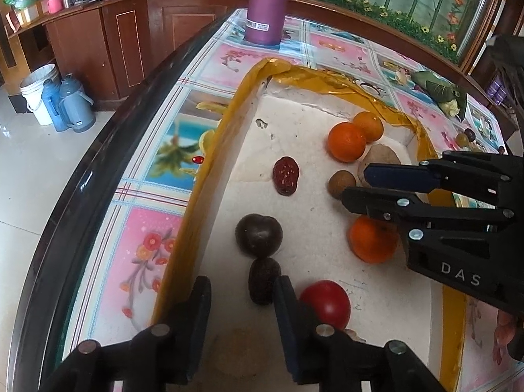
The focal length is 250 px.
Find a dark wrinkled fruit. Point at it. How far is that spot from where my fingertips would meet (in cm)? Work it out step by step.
Where the fingertips would meet: at (240, 283), depth ≈ 13.1 cm
Dark wrinkled fruit: at (266, 269), depth ≈ 13.3 cm
Ahead = object depth - fingertip depth = 13.3 - 13.1 = 0.2 cm
Right of the fingertips ≈ 1.4 cm
Down from the fingertips ≈ -0.7 cm
Distance = sqrt(ahead^2 + right^2 + down^2) = sqrt(0.2^2 + 1.4^2 + (-0.7)^2) = 1.6 cm
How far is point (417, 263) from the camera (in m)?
0.083
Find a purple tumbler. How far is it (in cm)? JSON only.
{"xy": [266, 29], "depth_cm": 30.0}
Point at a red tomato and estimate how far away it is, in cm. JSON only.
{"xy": [326, 297], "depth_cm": 11.8}
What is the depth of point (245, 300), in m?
0.138
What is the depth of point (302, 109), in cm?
22.5
